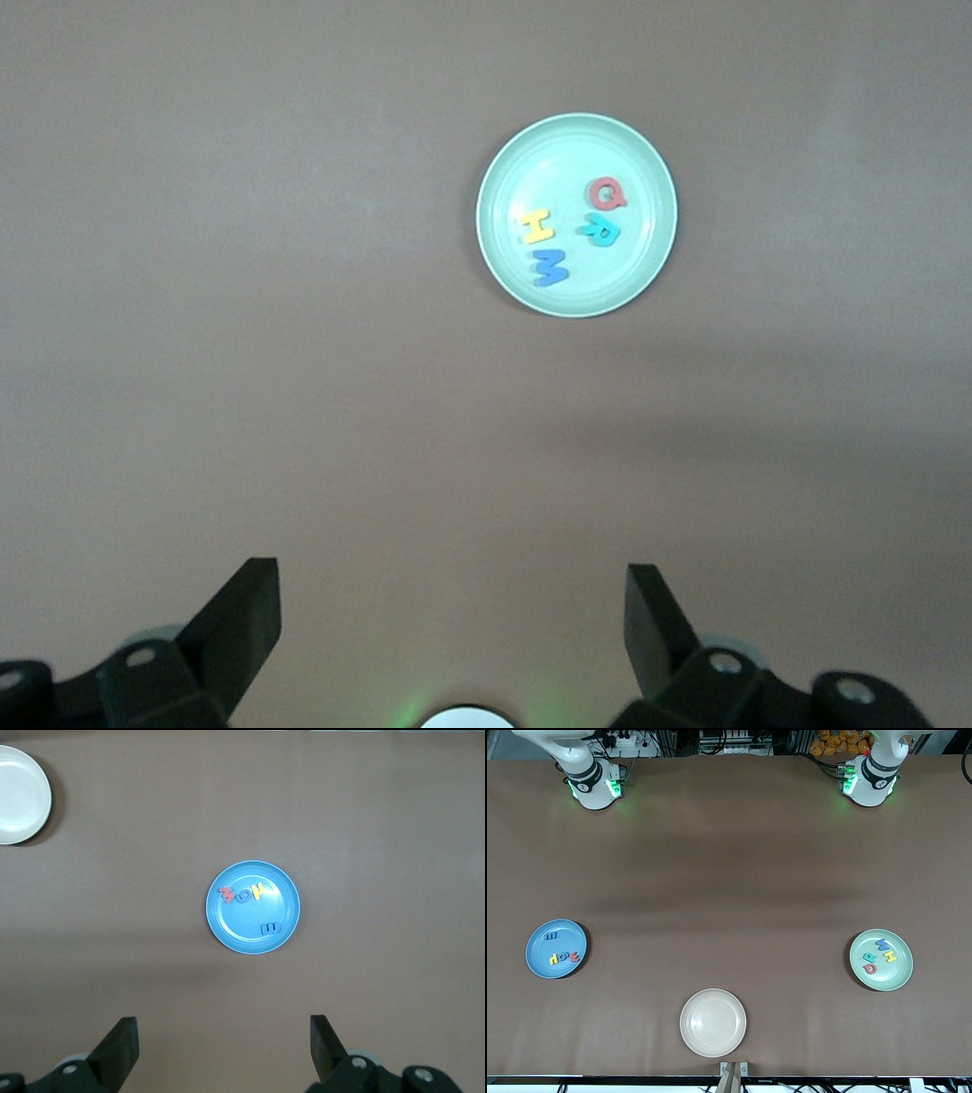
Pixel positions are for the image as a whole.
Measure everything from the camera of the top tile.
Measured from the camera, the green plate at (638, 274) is 24 in away.
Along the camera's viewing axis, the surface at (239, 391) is 26 in out.
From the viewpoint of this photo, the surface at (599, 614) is 27 in away.
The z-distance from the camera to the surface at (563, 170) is 24 in.
